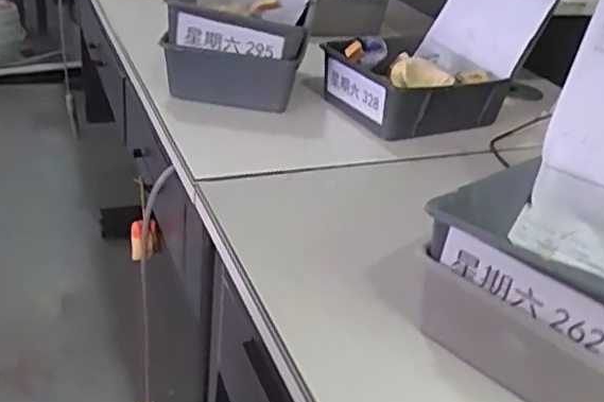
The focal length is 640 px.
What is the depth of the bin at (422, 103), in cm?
74.9
